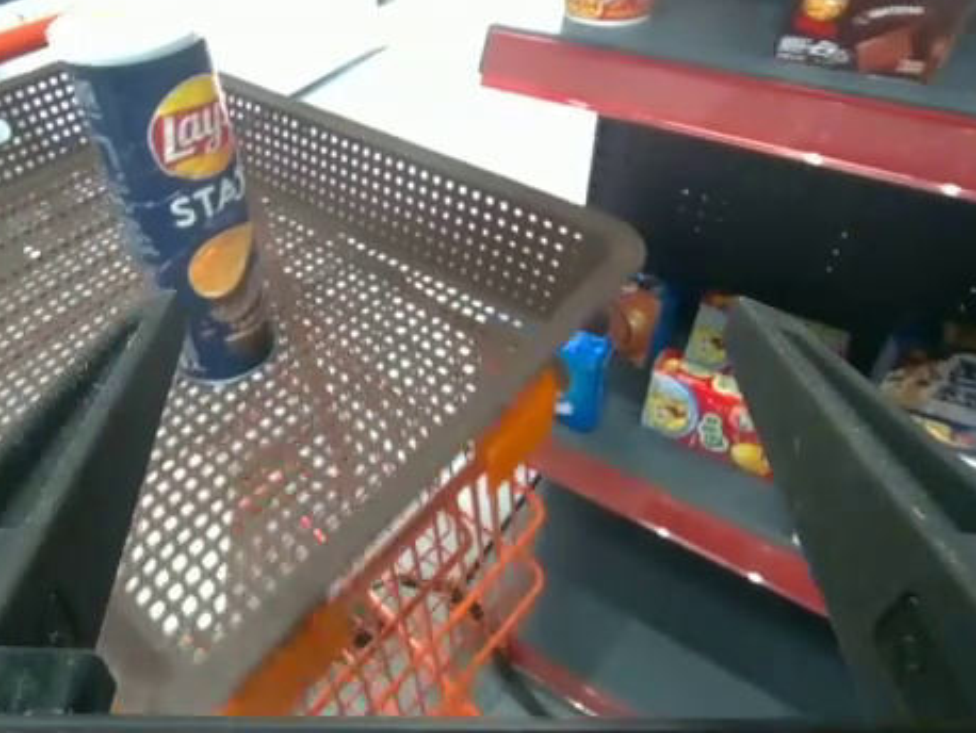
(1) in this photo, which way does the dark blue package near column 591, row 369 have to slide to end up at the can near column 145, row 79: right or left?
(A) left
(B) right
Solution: A
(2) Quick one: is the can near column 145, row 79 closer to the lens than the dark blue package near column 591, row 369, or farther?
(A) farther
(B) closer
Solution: B
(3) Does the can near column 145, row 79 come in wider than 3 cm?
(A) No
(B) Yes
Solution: B
